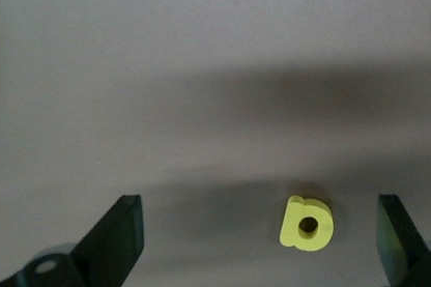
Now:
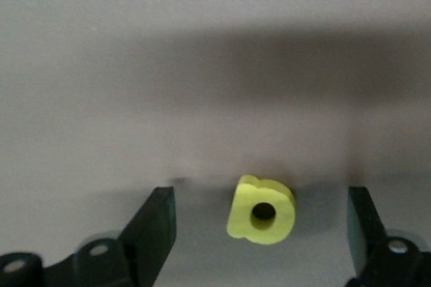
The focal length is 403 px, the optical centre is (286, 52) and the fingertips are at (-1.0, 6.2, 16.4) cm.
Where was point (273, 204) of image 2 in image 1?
[316, 217]
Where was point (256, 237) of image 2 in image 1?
[303, 245]
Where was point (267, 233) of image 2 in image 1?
[312, 242]
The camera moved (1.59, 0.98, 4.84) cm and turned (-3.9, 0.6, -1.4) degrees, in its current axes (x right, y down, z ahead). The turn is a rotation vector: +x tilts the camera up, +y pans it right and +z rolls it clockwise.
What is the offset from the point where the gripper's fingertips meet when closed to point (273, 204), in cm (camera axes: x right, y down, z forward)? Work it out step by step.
In image 1: (316, 217)
Lens distortion: small
With the camera's turn undone = (316, 217) rotated by (3.9, -0.6, 1.4) degrees = (307, 186)
Shift in x = 307 − 273 = 34 px
Pixels from centre = 307 − 286 = 21 px
Depth = (focal length × move right − pixels from centre × move ahead) ÷ shift = (403 × 1.59 − 21 × 4.84) ÷ 34 = (640.77 − 101.64) ÷ 34 = 539.13 ÷ 34 = 15.9 cm
Right of the camera = (x − centre x) × depth ÷ focal length = (273 − 286) × 15.9 ÷ 403 = -0.5 cm
Down from the camera = (y − centre y) × depth ÷ focal length = (204 − 52) × 15.9 ÷ 403 = 6.0 cm
Offset = (right, down, depth) − fingertips = (-0.5, 6.0, 15.9) − (-1.0, 6.2, 16.4) = (0.5, -0.2, -0.5) cm
Between the fingers? yes
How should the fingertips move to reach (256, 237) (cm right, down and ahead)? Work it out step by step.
In image 1: (303, 245)
Lens distortion: small
With the camera's turn undone = (303, 245) rotated by (3.9, -0.6, 1.4) degrees = (294, 213)
Shift in x = 294 − 256 = 38 px
Pixels from centre = 294 − 286 = 8 px
Depth = (focal length × move right − pixels from centre × move ahead) ÷ shift = (403 × 1.59 − 8 × 4.84) ÷ 38 = (640.77 − 38.72) ÷ 38 = 602.05 ÷ 38 = 15.8 cm
Right of the camera = (x − centre x) × depth ÷ focal length = (256 − 286) × 15.8 ÷ 403 = -1.2 cm
Down from the camera = (y − centre y) × depth ÷ focal length = (237 − 52) × 15.8 ÷ 403 = 7.3 cm
Offset = (right, down, depth) − fingertips = (-1.2, 7.3, 15.8) − (-1.0, 6.2, 16.4) = (-0.2, 1.1, -0.6) cm
Between the fingers? maybe
